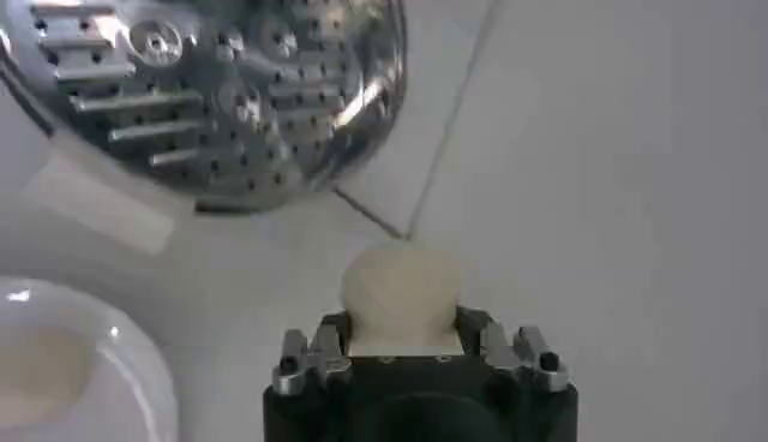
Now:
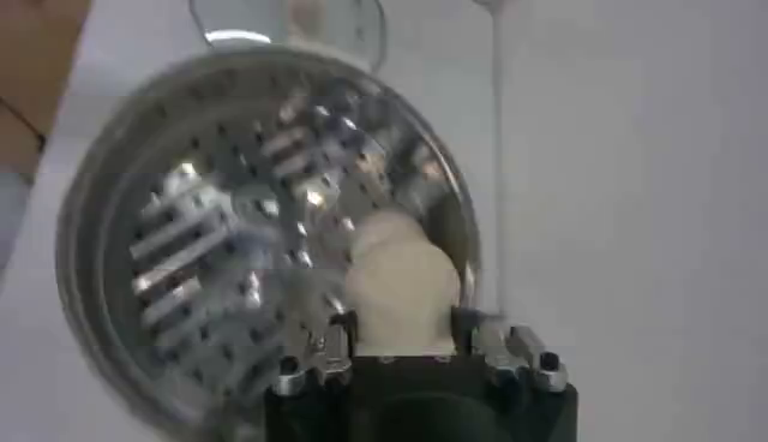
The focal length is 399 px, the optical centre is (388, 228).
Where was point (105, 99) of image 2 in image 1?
out of view
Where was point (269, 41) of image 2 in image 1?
out of view
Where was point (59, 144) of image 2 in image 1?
out of view
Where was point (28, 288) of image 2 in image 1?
out of view
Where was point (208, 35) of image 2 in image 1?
out of view
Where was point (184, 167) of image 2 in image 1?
out of view
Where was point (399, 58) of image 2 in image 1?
out of view
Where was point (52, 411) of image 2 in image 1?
out of view
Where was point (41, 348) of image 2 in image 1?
out of view
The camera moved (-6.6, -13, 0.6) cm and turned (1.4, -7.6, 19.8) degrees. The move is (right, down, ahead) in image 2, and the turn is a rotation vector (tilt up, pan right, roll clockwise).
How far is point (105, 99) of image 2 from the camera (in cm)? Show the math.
Same point in image 1: out of view, so can't triangulate
Depth ~ 45.0 cm
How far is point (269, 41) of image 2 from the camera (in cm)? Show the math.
Same point in image 1: out of view, so can't triangulate
Depth ~ 53.8 cm
